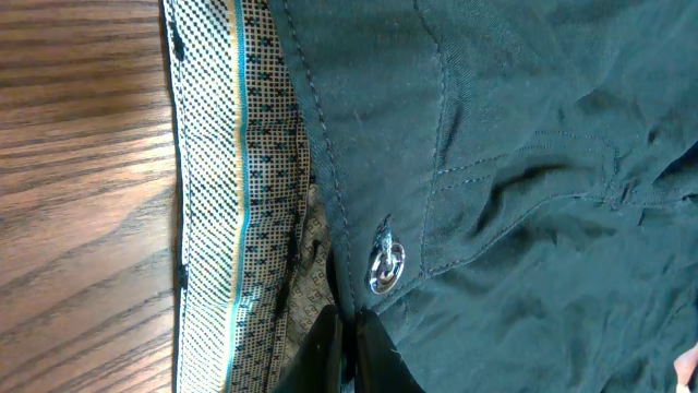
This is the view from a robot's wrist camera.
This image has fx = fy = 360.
**Question:** Depth reading at the point at <513, 131>? Give it in centimeters. No need to be exact. Digits only.
**Answer:** 18

**Question:** Identify the one closer to the camera: the point at <183, 368> or the point at <484, 142>.
**Answer:** point at <183, 368>

**Question:** How far from the point at <145, 253> is the point at <484, 142>? Give it in centimeters. No need to be exact. Digits only.
**Answer:** 15

**Question:** does the point at <145, 253> sit further than 23 centimetres away from the lens
**Answer:** no

**Question:** Which one is deeper in the image, the point at <509, 283> or the point at <623, 230>?
**Answer:** point at <623, 230>

**Question:** From where this photo was taken, how far away is the point at <554, 226>? Give it in centimeters. No need to be exact. Digits only.
**Answer:** 22

**Question:** Tell me the distance between the point at <183, 368> and the point at <509, 283>. Give it in centimeters. No need to be exact. Digits only.
**Answer:** 18

